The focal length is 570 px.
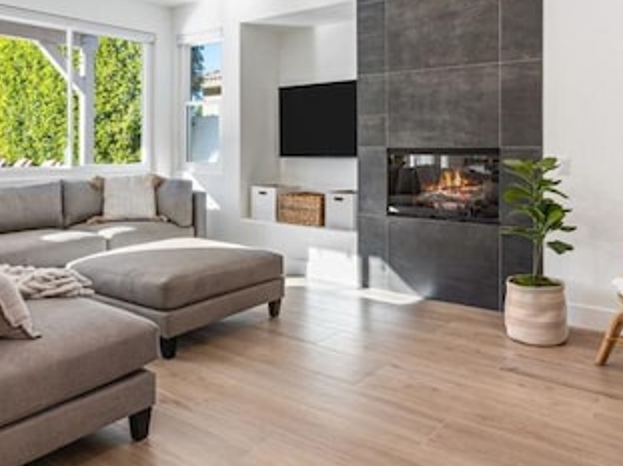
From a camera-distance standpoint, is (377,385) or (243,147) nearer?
(377,385)

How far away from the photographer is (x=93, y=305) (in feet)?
8.27

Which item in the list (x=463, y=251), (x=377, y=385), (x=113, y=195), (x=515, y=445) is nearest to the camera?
(x=515, y=445)

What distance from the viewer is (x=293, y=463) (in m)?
2.24

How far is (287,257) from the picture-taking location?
540cm

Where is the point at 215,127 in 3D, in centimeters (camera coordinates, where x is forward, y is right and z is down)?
(601, -103, -115)

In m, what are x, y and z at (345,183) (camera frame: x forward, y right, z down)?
(5.50, 0.33, -0.50)

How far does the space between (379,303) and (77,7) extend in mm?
3966

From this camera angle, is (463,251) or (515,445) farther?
(463,251)

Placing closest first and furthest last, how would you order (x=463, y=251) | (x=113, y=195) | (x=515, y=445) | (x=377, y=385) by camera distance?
(x=515, y=445) < (x=377, y=385) < (x=463, y=251) < (x=113, y=195)

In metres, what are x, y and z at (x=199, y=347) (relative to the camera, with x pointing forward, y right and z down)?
(3.45, -0.65, 0.65)

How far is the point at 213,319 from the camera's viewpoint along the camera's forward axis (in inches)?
135

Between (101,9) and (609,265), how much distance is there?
5030mm

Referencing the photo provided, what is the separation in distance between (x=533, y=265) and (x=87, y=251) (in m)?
3.27

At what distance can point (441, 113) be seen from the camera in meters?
4.17

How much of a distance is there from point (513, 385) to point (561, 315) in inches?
30.2

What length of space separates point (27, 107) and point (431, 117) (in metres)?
3.68

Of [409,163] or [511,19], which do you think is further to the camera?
[409,163]

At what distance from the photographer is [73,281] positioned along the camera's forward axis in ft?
9.28

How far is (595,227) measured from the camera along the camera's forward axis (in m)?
3.60

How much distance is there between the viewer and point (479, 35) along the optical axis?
3.90 meters

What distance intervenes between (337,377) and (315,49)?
3683 mm

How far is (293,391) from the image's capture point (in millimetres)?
2850
